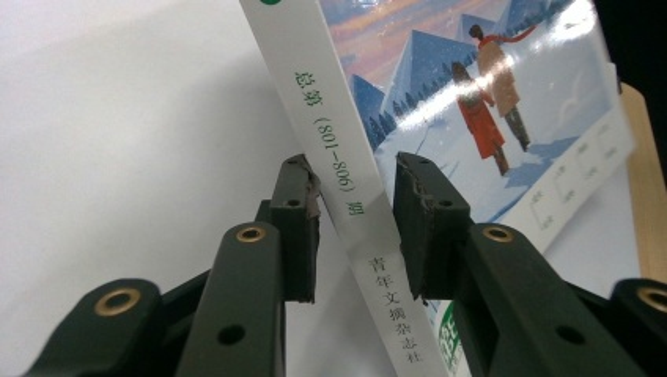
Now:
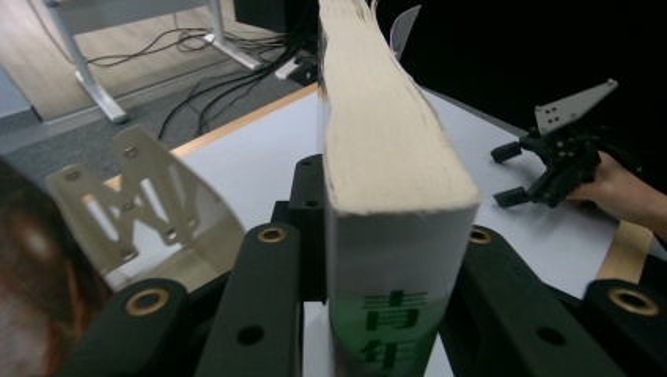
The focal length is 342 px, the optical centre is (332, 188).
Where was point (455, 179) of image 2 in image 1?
moved
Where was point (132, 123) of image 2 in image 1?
out of view
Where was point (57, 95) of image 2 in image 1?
out of view
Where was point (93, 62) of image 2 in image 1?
out of view
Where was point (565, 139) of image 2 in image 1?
out of view
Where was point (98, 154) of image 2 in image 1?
out of view
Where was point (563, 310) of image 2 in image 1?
on the gripper
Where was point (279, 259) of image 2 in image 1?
on the gripper
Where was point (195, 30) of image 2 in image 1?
out of view
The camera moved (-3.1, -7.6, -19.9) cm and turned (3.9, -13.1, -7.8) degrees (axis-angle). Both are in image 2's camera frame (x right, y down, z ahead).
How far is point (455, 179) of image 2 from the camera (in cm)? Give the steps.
In image 1: it moved, so can't triangulate
Estimated depth ≈ 5.5 cm
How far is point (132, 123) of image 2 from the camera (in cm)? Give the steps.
In image 1: out of view, so can't triangulate
Estimated depth ≈ 155.9 cm
